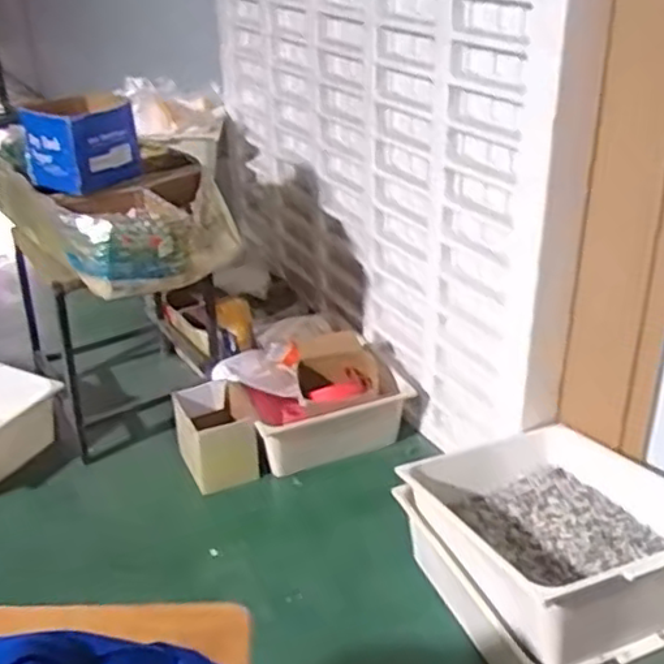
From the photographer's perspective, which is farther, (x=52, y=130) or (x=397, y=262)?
(x=397, y=262)

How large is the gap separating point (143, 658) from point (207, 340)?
1.420 m

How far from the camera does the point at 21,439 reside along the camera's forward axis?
141.9 centimetres

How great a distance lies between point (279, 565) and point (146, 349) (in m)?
0.588

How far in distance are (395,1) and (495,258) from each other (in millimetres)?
448

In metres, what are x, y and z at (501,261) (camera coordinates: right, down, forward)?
(0.255, -0.107, 1.219)

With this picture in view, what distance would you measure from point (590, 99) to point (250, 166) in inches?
39.05

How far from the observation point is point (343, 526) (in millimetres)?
1330

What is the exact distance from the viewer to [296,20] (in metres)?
1.557

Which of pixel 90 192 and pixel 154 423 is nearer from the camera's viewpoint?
pixel 90 192

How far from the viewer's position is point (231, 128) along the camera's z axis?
1.818 meters

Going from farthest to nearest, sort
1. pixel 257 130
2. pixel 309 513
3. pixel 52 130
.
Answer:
pixel 257 130, pixel 309 513, pixel 52 130

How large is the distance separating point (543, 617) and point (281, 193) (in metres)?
1.202

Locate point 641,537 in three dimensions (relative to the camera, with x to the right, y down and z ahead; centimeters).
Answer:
(39.2, 26.0, 104.1)

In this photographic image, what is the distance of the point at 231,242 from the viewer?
126.0cm

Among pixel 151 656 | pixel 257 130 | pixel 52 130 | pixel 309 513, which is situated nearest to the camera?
pixel 151 656

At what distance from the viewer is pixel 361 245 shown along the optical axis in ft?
5.059

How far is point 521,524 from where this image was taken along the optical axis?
1.130m

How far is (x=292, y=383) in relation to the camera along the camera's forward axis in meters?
1.550

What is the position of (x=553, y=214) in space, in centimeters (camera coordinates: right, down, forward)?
(30.2, -16.0, 110.4)

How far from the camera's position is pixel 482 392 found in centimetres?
132.0

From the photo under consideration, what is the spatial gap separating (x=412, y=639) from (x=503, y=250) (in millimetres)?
570

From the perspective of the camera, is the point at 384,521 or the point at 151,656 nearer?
the point at 151,656
